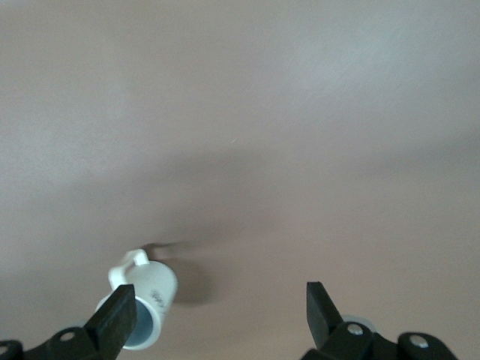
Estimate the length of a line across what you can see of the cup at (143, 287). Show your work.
Physical size ≈ 12.6 cm
Edge pixels: (136, 250), (155, 340)
Apparent size = √((155 − 136)² + (340 − 250)²) = 92 px
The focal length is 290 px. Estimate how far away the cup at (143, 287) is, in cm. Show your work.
Depth = focal length × physical size ÷ apparent size = 290 × 12.6 ÷ 92 = 39.7 cm
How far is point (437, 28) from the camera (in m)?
0.36
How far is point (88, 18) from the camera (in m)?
0.38
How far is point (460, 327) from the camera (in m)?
0.45
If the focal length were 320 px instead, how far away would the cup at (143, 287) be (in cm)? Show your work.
Depth = focal length × physical size ÷ apparent size = 320 × 12.6 ÷ 92 = 43.8 cm
